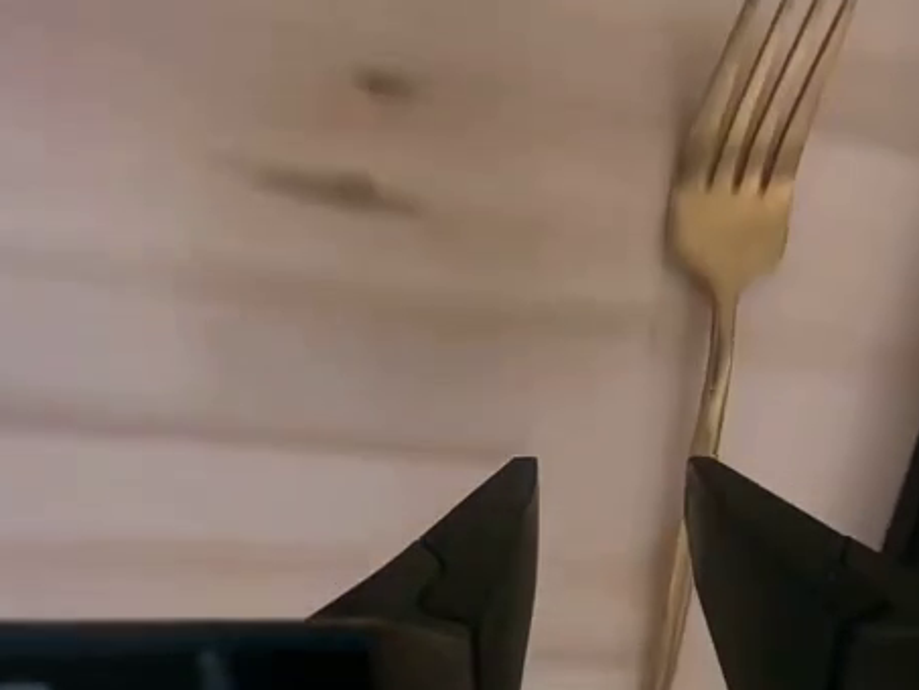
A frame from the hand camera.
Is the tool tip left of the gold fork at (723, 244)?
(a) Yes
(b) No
(a)
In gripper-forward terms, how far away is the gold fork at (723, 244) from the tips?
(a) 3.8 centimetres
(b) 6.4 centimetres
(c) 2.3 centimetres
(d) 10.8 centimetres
(a)
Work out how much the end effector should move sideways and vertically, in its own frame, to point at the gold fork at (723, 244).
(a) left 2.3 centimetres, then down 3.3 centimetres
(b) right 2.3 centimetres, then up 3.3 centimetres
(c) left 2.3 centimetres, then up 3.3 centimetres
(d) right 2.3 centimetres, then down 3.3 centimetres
(b)
